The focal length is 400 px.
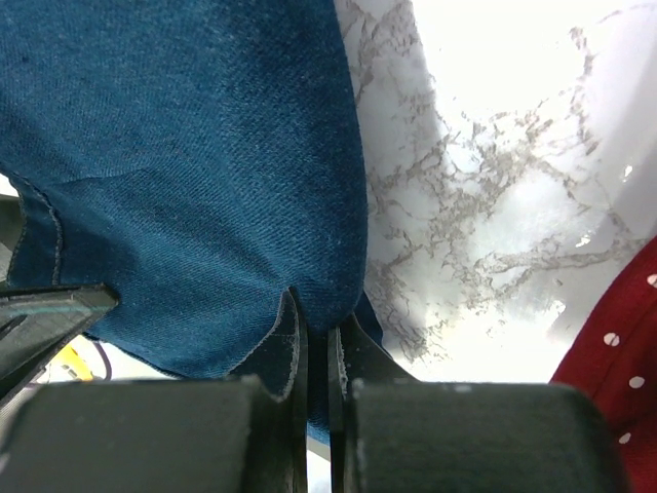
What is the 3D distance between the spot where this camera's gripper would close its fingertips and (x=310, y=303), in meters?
0.030

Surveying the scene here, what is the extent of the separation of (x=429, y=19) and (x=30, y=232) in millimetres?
228

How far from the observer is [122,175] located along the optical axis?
0.150 metres

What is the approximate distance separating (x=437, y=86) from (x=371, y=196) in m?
0.042

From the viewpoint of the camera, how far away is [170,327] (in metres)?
0.187

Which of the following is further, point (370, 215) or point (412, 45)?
point (370, 215)

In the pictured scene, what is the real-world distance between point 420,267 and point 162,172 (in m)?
0.095

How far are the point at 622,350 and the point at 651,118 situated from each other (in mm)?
49

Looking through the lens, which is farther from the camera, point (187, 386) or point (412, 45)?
point (412, 45)

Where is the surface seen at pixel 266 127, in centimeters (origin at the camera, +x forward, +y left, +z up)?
(9.8, 1.5, 2.9)

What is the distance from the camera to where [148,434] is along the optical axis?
0.032 meters

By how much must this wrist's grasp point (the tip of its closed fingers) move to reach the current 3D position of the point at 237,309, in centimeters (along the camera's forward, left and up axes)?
(1.4, 3.4, -0.4)

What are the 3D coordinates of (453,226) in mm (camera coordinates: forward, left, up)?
(118, -37, 6)

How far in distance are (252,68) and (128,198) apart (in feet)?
0.291

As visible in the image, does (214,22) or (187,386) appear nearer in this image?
(187,386)

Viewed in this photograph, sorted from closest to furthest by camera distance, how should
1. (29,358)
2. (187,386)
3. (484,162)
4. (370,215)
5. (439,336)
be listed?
1. (187,386)
2. (484,162)
3. (370,215)
4. (439,336)
5. (29,358)

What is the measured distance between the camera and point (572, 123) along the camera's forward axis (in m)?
0.083

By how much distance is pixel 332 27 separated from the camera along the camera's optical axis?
0.305ft

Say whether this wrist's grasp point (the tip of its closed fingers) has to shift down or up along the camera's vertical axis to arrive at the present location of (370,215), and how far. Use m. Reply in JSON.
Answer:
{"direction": "up", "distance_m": 0.031}

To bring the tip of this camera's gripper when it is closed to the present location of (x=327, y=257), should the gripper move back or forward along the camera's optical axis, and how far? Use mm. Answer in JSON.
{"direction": "back", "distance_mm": 37}

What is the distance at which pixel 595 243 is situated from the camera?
0.098 meters

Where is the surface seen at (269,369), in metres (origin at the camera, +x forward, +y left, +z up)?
(0.081, 0.012, -0.025)

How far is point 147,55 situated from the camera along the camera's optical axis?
0.109 m

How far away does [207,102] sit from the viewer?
10.7 centimetres

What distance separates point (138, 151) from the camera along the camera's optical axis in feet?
0.451

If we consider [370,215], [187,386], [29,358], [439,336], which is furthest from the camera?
[29,358]

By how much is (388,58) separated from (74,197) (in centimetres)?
14.6
